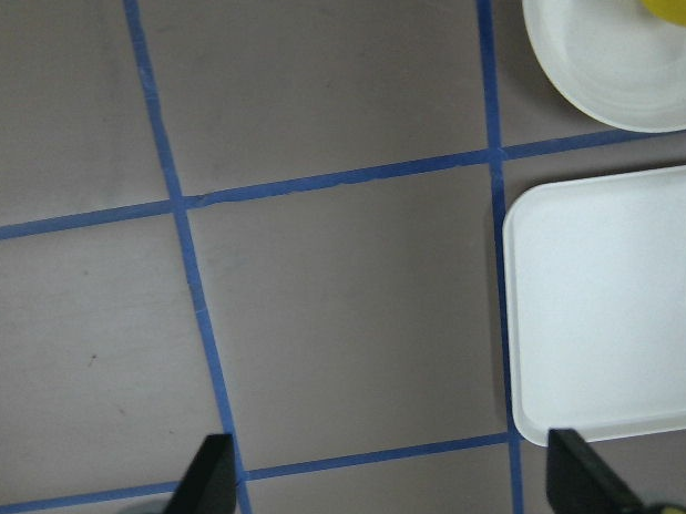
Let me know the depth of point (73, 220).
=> 39 cm
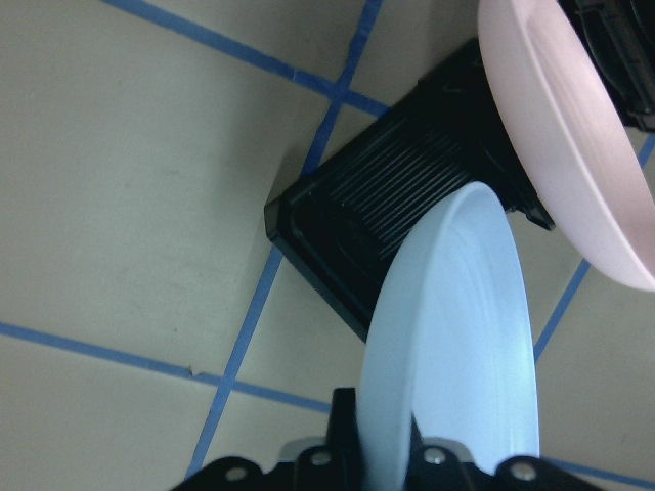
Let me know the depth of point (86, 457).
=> 37 cm
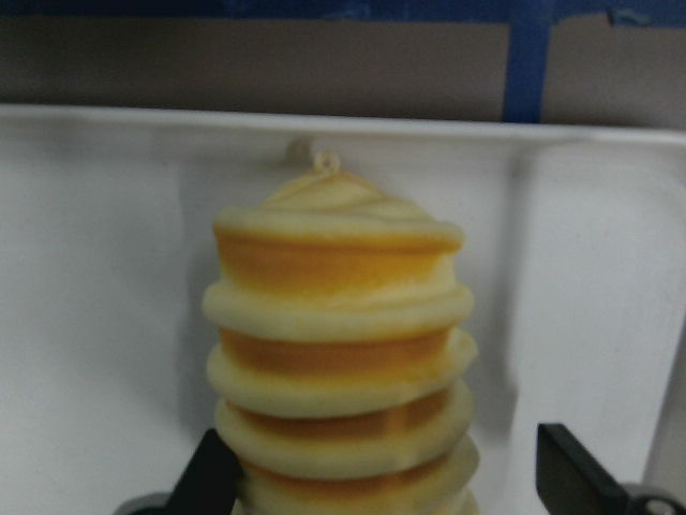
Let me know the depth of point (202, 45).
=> 13 cm
